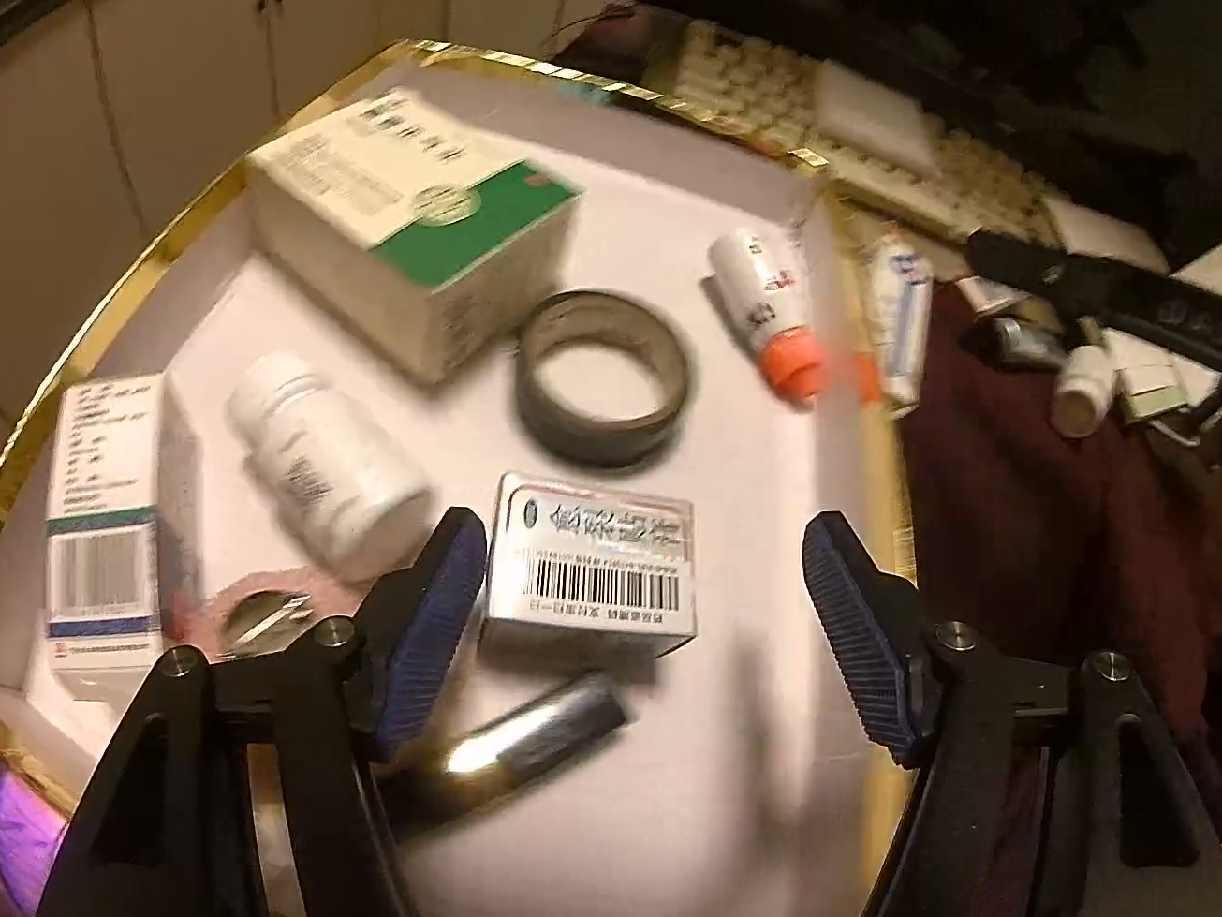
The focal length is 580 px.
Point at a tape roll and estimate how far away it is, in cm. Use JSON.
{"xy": [603, 379], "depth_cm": 19.4}
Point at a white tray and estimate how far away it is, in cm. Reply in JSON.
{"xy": [743, 801], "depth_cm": 12.1}
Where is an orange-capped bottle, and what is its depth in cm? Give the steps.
Pixel: (767, 309)
Opposite edges: (732, 331), (807, 305)
Apparent size = √((807 - 732)² + (331 - 305)²) = 79 px
Actual size ≈ 3.1 cm
Distance = focal length · actual size / apparent size = 580 · 3.1 / 79 = 22.8 cm
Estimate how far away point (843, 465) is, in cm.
17.5
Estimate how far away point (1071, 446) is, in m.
0.252
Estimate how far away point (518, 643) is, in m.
0.123
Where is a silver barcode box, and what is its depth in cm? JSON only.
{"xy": [591, 573], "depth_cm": 11.7}
